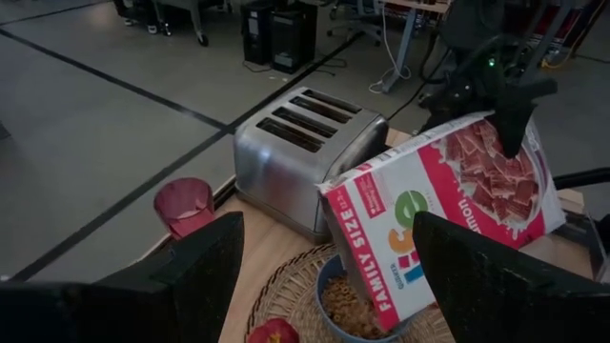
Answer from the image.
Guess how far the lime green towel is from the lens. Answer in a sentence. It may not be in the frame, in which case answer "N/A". N/A
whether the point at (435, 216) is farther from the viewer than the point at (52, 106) No
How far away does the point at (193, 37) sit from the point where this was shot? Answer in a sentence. The distance between the lens and the point at (193, 37) is 12.2 ft.
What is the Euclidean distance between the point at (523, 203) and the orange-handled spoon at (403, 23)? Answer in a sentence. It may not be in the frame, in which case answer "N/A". N/A
